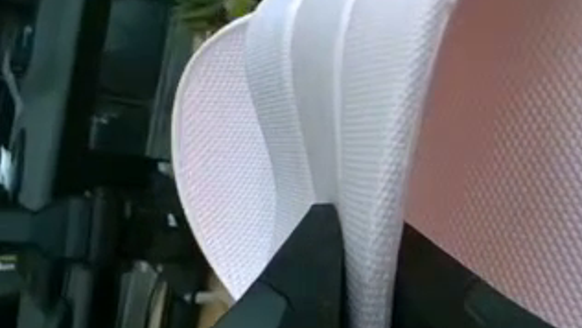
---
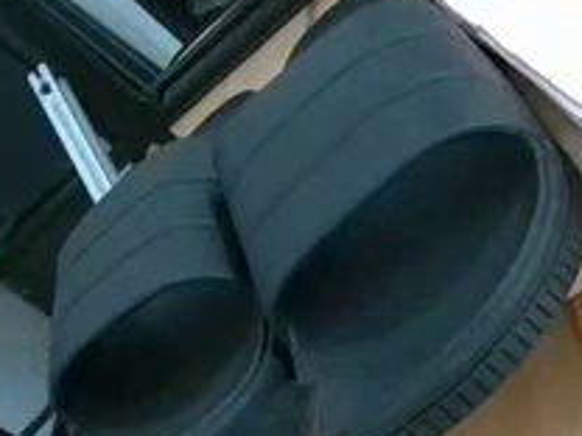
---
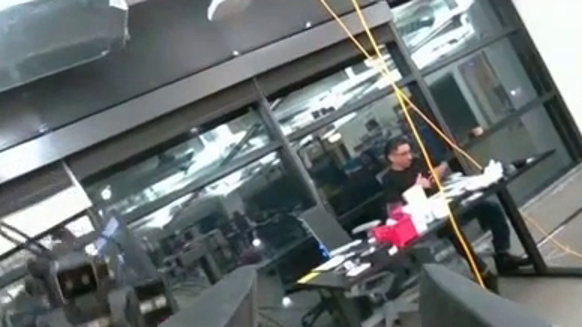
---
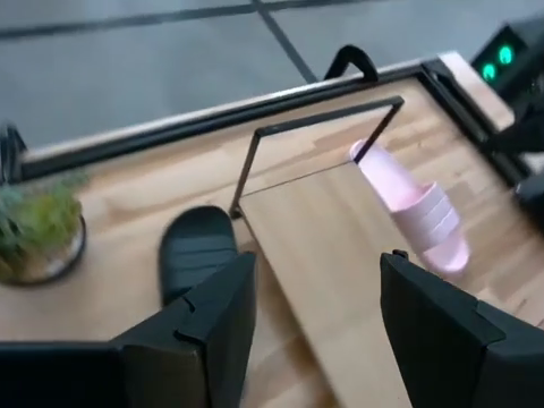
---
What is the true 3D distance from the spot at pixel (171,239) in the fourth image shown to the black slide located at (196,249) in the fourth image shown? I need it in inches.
About 1.3 inches.
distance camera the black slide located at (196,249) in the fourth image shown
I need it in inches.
About 16.8 inches.
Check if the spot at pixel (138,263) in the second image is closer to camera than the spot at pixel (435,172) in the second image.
No.
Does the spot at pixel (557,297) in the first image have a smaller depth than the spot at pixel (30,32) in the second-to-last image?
Yes.
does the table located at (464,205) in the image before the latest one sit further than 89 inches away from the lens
Yes.
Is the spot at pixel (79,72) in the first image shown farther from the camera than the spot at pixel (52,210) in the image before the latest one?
No.
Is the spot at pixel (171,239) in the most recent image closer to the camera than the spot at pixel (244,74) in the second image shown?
Yes.
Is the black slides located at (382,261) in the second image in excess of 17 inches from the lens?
No.
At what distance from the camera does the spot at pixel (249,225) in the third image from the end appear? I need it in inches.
About 10.5 inches.
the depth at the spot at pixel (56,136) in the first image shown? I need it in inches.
About 37.6 inches.
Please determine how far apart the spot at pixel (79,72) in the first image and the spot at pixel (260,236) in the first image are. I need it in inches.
About 35.0 inches.
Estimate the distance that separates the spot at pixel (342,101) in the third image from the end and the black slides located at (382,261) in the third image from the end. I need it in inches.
About 2.0 inches.
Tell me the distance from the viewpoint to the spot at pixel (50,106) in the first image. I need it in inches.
About 40.0 inches.
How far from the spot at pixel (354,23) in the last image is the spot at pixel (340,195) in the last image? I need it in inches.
About 88.3 inches.
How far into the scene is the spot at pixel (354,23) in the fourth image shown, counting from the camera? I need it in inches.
About 93.5 inches.
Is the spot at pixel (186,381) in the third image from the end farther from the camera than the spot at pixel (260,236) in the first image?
Yes.
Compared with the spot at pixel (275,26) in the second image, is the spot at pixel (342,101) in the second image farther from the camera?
No.
